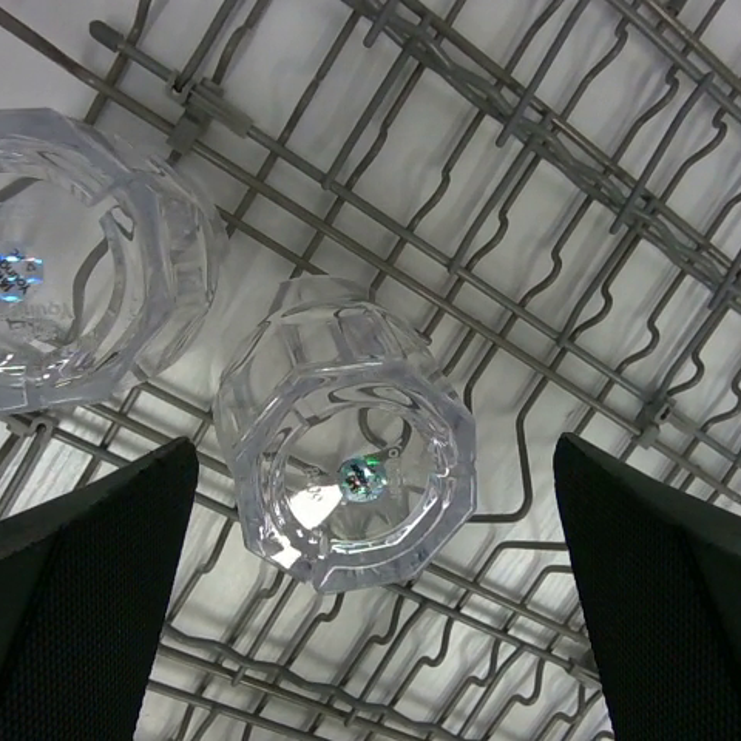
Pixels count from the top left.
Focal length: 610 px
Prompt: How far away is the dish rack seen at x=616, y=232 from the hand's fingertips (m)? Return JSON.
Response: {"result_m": 0.151}

